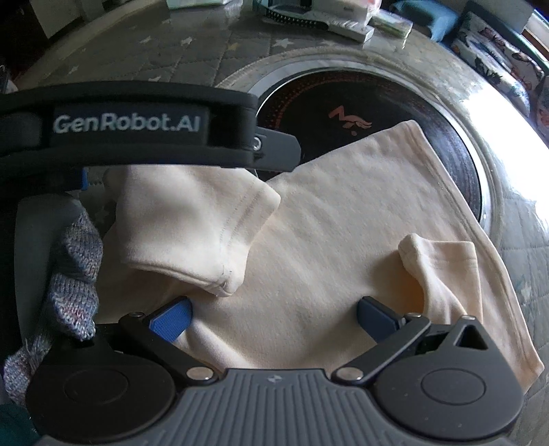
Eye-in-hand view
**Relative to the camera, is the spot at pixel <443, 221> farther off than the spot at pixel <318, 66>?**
no

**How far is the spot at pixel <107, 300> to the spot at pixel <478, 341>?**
about 0.205 m

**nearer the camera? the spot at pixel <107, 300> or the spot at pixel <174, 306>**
the spot at pixel <174, 306>

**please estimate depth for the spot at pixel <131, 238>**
about 0.105 m

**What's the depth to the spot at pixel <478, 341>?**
about 0.062 m

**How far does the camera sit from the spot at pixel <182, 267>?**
about 0.112 m

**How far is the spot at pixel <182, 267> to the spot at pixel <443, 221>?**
about 0.190 m

